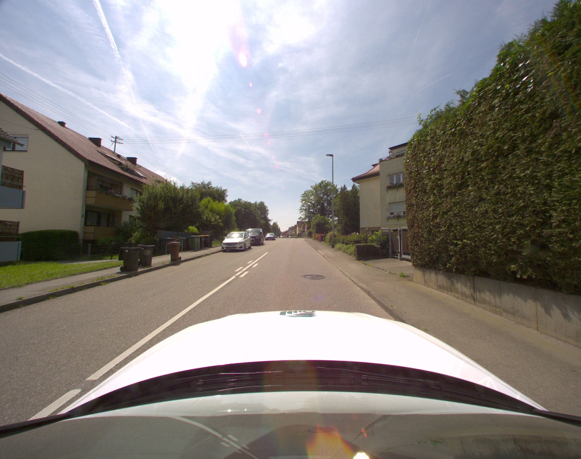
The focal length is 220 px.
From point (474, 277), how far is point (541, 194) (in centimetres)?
183

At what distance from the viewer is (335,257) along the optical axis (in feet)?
38.7

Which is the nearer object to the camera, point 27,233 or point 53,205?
point 27,233

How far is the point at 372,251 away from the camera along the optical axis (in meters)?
11.5

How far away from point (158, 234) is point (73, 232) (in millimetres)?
6162

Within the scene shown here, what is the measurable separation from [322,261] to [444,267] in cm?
653

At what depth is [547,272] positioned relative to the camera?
2676 mm

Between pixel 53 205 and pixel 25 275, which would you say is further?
pixel 53 205

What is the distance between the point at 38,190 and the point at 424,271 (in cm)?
2486

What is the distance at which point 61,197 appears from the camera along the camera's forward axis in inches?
634

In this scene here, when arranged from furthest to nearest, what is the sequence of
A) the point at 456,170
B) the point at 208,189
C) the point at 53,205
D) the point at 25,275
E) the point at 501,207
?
the point at 208,189
the point at 53,205
the point at 25,275
the point at 456,170
the point at 501,207

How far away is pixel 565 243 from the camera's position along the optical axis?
240 cm

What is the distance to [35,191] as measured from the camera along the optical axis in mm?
15931

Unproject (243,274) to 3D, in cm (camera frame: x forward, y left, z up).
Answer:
(739, 172, -157)

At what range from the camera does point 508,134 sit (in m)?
2.86

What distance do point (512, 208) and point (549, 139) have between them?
89 centimetres

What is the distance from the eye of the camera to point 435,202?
14.9 feet

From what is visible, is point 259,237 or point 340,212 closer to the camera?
point 259,237

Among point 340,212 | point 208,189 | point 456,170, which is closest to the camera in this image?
point 456,170

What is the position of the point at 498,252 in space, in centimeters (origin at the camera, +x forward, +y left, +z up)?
(331, -311, -36)

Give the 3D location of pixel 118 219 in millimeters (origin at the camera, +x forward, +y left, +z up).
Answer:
(19850, 16093, 765)

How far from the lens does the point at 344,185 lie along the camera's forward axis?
45188mm

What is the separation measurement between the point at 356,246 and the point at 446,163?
781 centimetres
